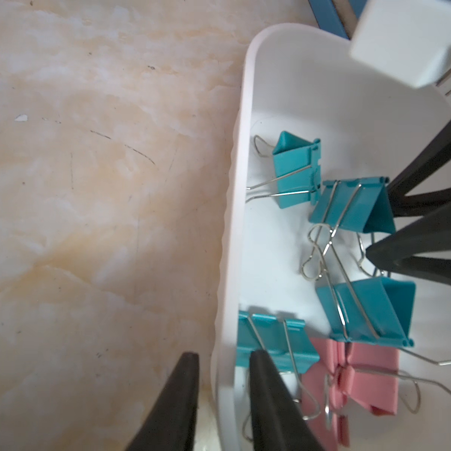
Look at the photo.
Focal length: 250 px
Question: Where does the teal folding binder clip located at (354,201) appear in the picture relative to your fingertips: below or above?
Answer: above

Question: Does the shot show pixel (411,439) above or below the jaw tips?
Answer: below

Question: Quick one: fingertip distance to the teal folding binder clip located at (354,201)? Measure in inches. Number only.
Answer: 4.8

